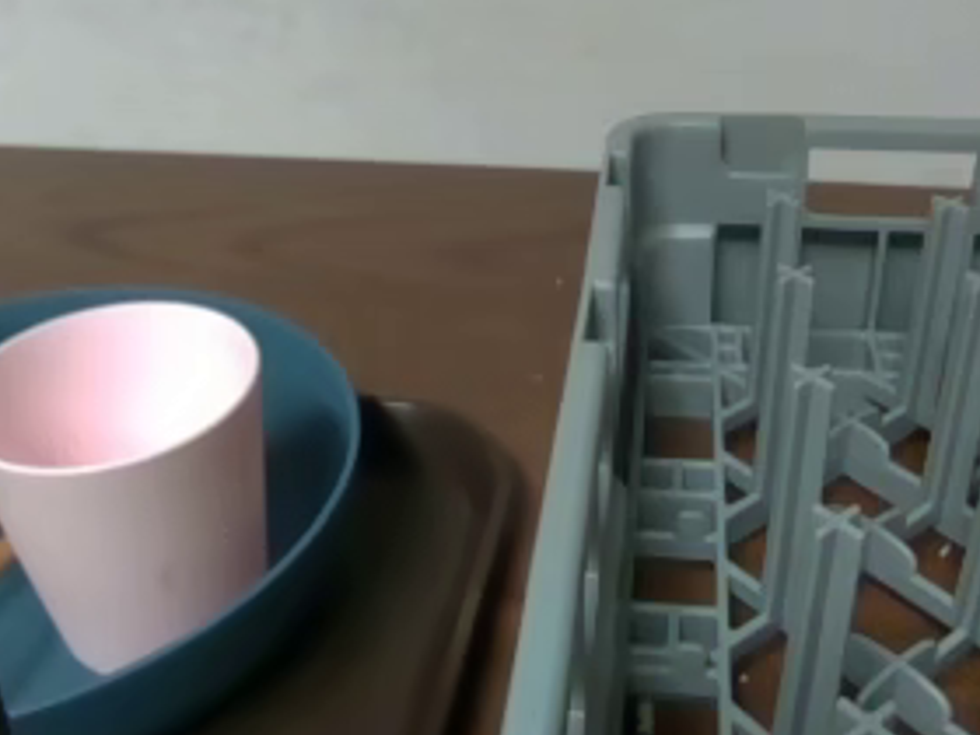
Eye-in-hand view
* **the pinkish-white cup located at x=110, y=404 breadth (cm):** 6.5
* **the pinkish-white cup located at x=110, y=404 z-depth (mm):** 312
